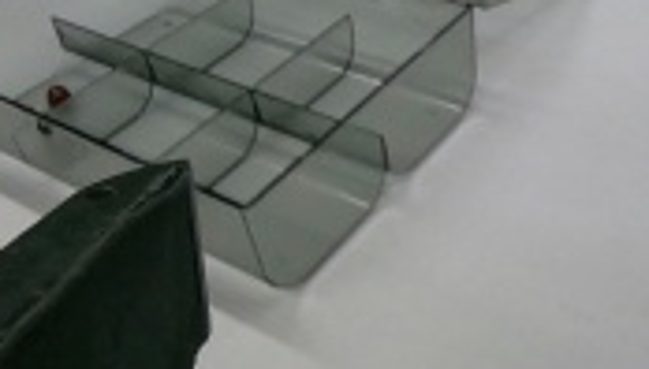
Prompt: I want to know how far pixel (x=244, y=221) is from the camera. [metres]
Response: The camera is 0.235 metres from pixel (x=244, y=221).

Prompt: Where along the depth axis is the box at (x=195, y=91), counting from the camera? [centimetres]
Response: Depth: 33.9 centimetres.

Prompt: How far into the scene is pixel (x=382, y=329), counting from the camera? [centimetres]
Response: The depth is 24.8 centimetres.

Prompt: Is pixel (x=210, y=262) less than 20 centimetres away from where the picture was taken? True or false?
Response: false

